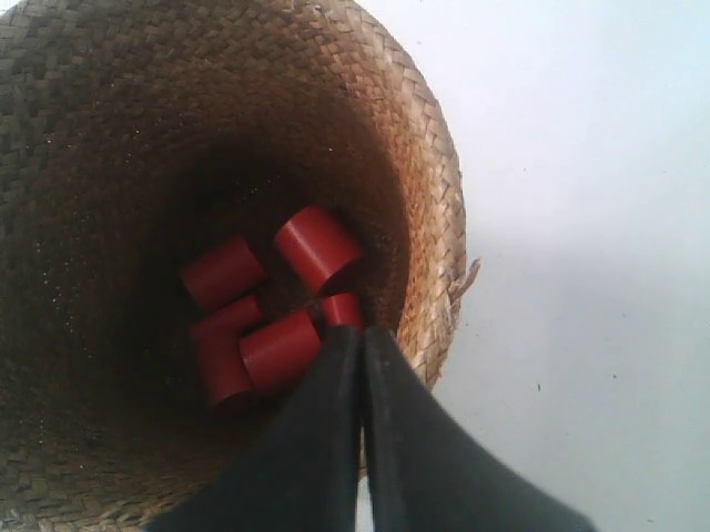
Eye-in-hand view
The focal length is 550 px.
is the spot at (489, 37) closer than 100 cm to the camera yes
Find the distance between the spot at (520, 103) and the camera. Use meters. 0.474 m
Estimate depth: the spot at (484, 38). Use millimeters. 500 mm
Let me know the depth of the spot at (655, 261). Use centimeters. 42.4 cm
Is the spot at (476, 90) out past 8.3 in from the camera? yes
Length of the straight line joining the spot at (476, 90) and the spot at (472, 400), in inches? 10.4 in
